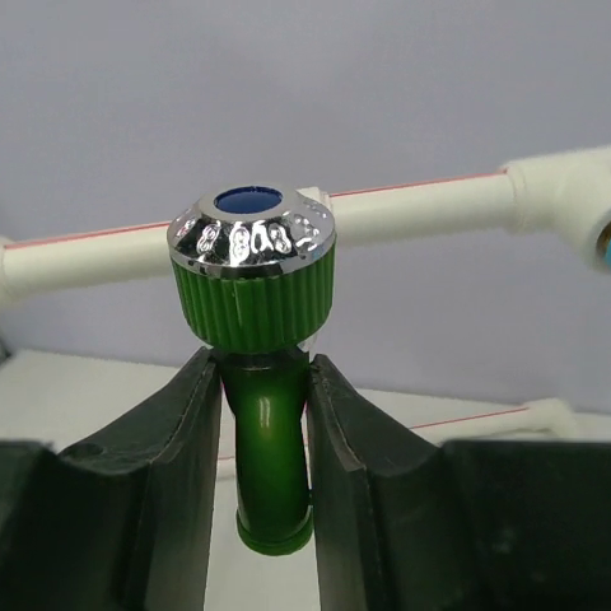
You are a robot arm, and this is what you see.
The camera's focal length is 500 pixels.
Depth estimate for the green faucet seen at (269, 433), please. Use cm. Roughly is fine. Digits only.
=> 12
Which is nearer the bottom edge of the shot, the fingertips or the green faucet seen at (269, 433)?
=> the green faucet seen at (269, 433)
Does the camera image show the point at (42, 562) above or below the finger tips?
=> below
